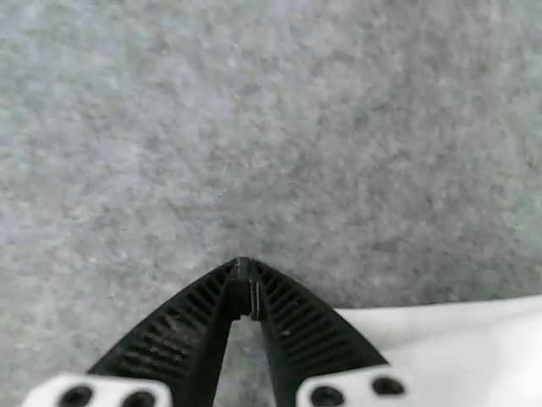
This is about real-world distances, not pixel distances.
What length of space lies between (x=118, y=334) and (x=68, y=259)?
28mm

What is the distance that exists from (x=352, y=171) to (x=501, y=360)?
0.080 meters

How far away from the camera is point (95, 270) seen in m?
0.118

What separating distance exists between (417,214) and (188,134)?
78 mm

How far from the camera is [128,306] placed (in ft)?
0.395

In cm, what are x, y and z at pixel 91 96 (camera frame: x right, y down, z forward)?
(-5.0, -3.0, 11.3)

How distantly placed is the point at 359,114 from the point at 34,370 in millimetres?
129

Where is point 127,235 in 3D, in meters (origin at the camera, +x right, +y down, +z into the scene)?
(-0.041, 0.011, 0.118)

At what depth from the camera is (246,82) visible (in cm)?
11.8

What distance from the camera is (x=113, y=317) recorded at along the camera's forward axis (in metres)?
0.120

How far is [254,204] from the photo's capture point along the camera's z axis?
0.121 m

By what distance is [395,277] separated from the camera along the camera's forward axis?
0.129m

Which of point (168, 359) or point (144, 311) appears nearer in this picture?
point (168, 359)

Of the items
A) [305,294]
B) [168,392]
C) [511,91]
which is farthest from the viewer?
[511,91]

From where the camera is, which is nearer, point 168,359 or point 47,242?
point 168,359

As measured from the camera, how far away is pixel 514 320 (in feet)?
0.420

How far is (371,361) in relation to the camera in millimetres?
81

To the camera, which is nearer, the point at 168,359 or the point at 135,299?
the point at 168,359

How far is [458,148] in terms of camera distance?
12.7cm

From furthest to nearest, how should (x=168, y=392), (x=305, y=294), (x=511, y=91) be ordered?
1. (x=511, y=91)
2. (x=305, y=294)
3. (x=168, y=392)

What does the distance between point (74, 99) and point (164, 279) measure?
0.060 m

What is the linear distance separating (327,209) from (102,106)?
0.246ft

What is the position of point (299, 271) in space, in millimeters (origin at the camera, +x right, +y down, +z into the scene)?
(12, 23, 125)
